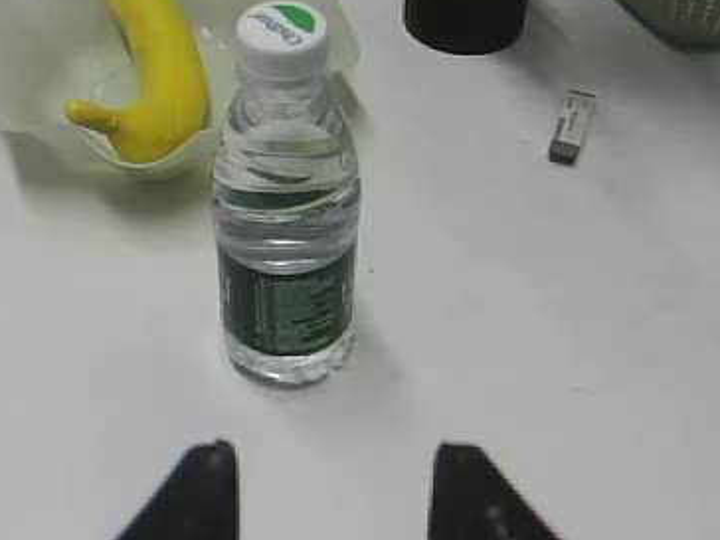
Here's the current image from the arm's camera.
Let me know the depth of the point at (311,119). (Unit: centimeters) 33.6 cm
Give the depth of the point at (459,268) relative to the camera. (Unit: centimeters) 48.2 cm
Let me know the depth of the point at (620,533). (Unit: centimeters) 39.1 cm
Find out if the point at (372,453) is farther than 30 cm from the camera Yes
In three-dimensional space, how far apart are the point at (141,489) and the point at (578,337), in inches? 8.2 in
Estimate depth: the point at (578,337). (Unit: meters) 0.457 m
